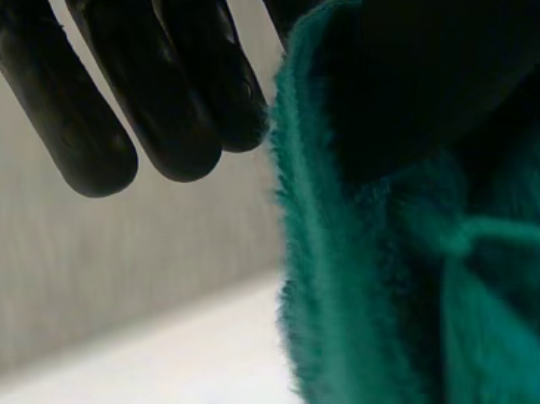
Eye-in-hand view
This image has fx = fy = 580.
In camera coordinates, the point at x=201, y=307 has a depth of twenty-four inches.
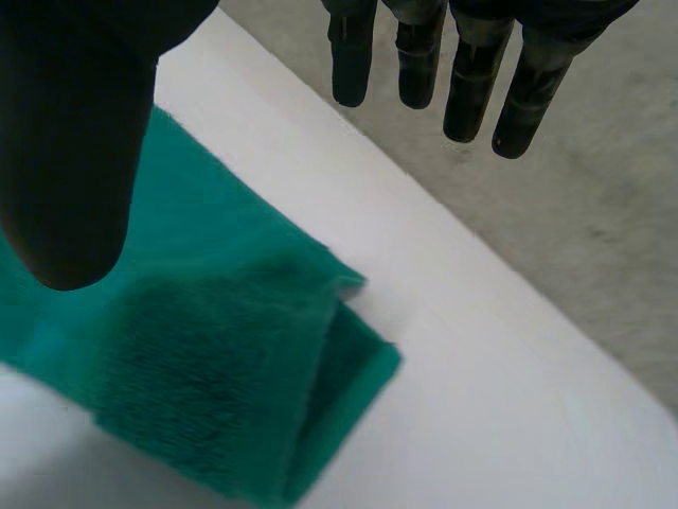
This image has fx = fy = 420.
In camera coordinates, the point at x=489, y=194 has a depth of twenty-three inches.
